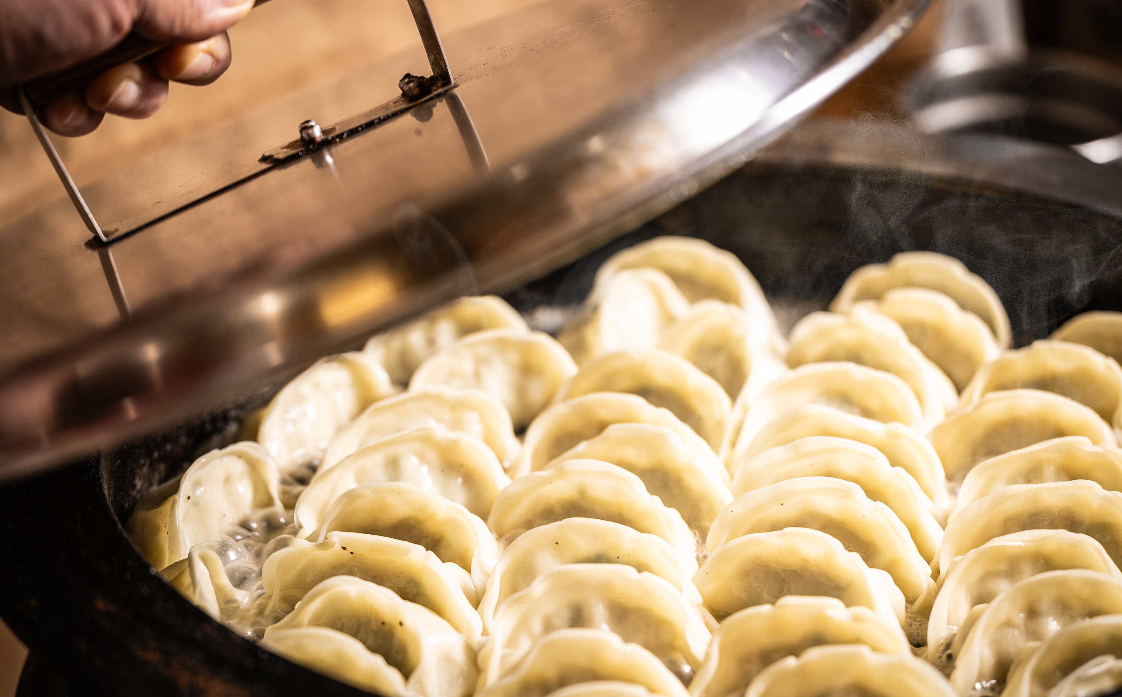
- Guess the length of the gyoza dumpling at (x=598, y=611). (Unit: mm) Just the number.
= 80
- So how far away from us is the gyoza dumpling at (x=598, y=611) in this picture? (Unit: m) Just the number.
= 0.46
